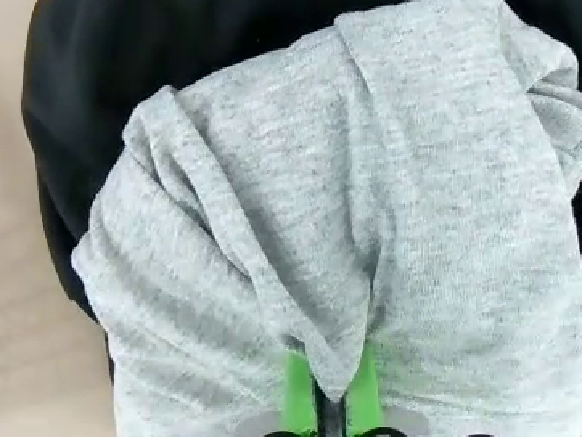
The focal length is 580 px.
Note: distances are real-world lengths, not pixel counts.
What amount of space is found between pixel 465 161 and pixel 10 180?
237 millimetres

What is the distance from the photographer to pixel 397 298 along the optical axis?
0.13 metres

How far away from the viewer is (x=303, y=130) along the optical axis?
0.403ft

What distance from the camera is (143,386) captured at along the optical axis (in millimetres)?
147

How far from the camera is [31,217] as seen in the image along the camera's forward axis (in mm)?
281

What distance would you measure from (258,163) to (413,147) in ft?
0.11

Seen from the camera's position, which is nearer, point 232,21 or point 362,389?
point 362,389

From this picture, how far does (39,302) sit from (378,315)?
23.1cm

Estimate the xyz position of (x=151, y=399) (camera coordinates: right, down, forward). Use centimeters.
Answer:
(-3.8, 4.9, 15.0)

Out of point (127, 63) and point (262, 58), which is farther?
point (127, 63)

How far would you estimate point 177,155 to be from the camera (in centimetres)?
12.5

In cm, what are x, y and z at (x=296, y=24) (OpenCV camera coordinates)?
(0.1, -5.1, 14.7)

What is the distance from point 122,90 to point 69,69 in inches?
0.66

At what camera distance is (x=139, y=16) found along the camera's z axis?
14.4cm

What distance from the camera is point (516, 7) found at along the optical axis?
140mm

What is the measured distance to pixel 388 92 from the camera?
0.12 m

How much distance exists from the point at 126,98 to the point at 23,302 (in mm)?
196

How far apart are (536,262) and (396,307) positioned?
34 millimetres

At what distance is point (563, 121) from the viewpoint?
0.13 m

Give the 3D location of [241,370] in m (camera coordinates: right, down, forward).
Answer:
(-0.012, 0.036, 0.136)

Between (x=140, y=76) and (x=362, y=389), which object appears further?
(x=140, y=76)
